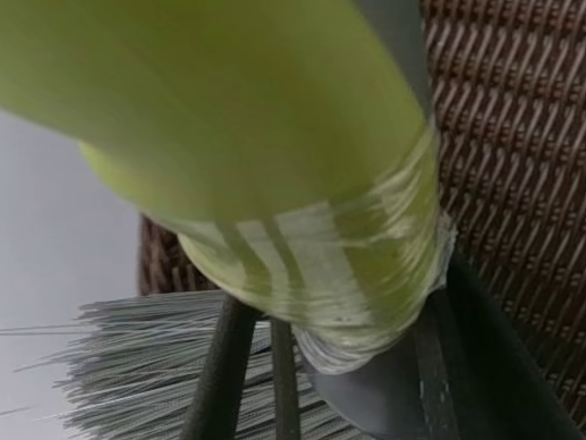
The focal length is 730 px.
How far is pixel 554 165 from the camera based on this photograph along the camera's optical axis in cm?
25.3

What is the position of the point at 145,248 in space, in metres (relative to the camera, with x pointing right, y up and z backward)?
(-0.055, -0.011, -0.271)

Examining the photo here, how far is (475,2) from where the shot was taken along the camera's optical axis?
264 mm

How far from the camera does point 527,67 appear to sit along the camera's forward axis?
0.837 feet

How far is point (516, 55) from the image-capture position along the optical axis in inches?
10.11

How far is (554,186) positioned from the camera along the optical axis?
254 mm

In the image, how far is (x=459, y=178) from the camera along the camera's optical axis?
0.280m

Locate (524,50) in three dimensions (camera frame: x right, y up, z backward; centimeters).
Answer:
(7.9, 5.7, -25.5)

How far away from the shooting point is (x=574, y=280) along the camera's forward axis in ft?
0.839

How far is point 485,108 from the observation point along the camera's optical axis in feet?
0.881

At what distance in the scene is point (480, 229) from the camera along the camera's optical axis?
27.7cm

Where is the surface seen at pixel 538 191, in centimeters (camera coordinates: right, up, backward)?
(8.7, 1.0, -25.9)
